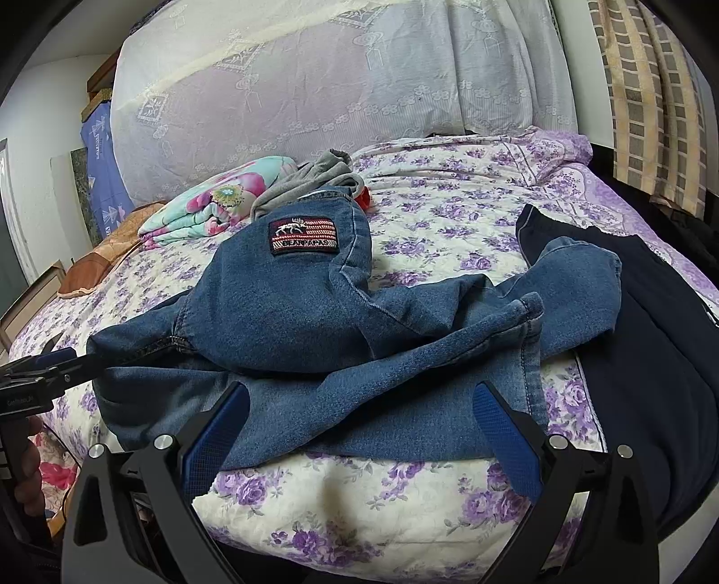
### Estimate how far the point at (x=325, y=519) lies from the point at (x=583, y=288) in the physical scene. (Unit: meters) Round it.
About 0.24 m, straight-line.

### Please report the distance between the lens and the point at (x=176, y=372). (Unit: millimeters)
Approximately 187 mm.

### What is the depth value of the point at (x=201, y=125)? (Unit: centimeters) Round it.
77 cm from the camera.

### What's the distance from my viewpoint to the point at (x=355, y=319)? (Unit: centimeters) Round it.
17 cm.

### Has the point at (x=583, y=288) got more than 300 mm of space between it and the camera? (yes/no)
No

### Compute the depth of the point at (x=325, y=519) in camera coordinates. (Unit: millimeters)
Estimated at 124 mm.

